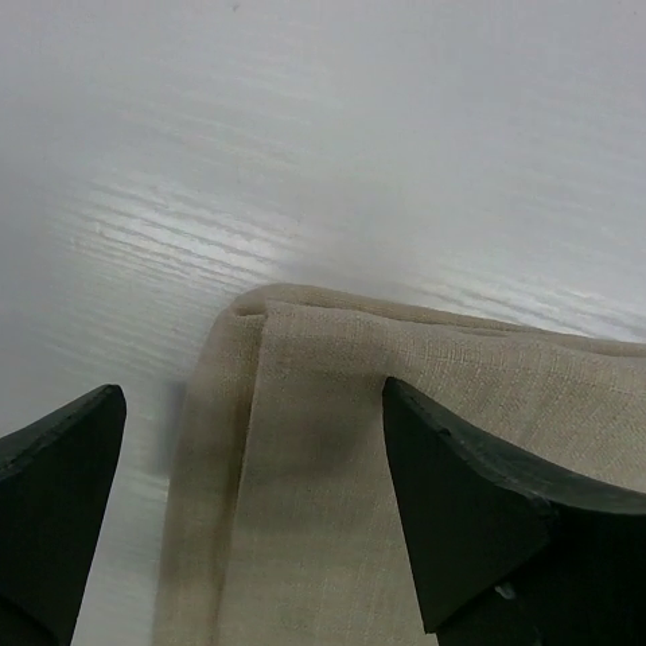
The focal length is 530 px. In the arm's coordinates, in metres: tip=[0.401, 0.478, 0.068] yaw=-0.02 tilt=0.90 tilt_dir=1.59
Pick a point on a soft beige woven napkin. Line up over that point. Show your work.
Soft beige woven napkin: at (284, 548)
Spot straight below the gripper: (255, 390)
Offset right in the picture ≈ 0.008 m
Offset up in the picture ≈ -0.056 m
Picture right, in the arm's axes = (cos(yaw), sin(yaw)) = (cos(-0.02), sin(-0.02)) = (1.000, -0.020)
Picture up, in the arm's axes = (-sin(yaw), cos(yaw)) = (0.020, 1.000)
Move = offset right * picture right + offset up * picture up = 0.008 * (1.000, -0.020) + (-0.056) * (0.020, 1.000) = (0.007, -0.056) m
Goal = tip + move = (0.401, 0.478) + (0.007, -0.056) = (0.408, 0.422) m
Distance to move = sqrt(0.007^2 + (-0.056)^2) = 0.056 m
Already lined up (within 0.02 m)? 0.056 >= 0.02, so no
